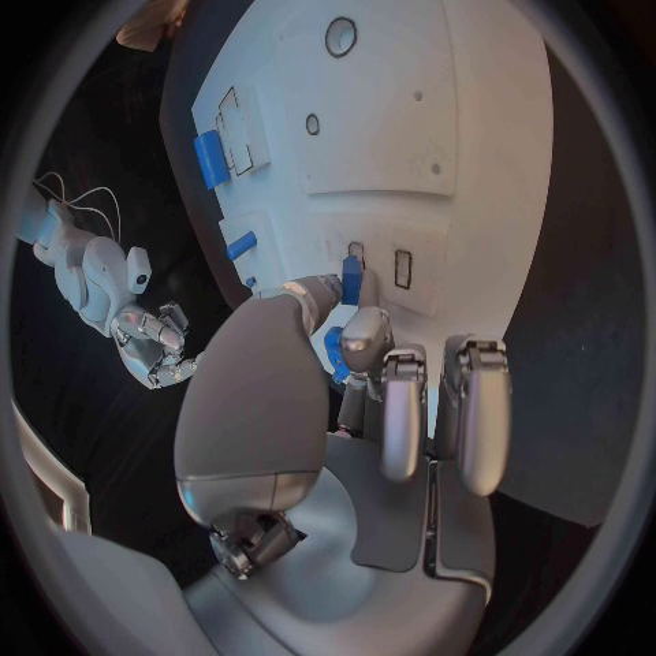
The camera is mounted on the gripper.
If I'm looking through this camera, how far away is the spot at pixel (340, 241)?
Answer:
14.5 centimeters
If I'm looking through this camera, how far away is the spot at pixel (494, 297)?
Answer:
9.0 centimeters
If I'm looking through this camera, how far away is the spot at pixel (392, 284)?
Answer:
13.5 centimeters
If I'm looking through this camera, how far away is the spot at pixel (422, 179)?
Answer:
8.1 centimeters
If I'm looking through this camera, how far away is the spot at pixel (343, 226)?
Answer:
13.6 centimeters
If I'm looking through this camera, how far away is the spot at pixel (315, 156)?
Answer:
11.5 centimeters
